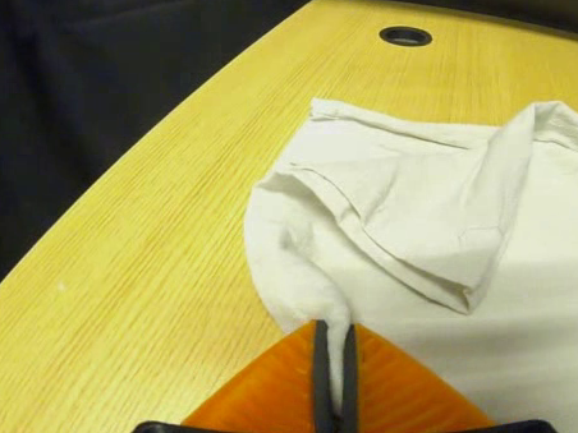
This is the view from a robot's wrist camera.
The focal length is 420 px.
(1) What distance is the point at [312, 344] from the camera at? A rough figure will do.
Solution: 126 millimeters
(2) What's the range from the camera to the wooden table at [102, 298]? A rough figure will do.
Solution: 177 millimeters
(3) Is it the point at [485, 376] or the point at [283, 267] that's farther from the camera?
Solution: the point at [283, 267]
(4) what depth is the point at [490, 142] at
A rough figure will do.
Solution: 215 millimeters
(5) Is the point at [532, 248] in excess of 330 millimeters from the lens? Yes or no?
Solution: no
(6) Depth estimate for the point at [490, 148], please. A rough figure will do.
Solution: 209 millimeters
